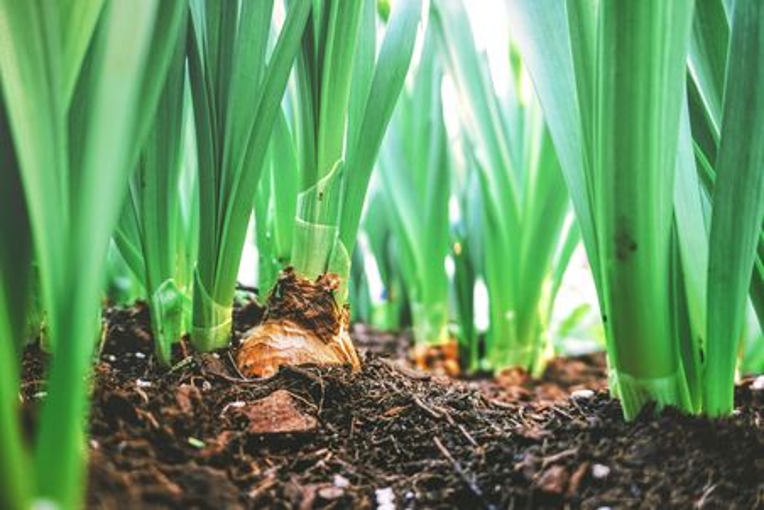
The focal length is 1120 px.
lens-to-green stalk at 163,211 distance: 41.1 cm
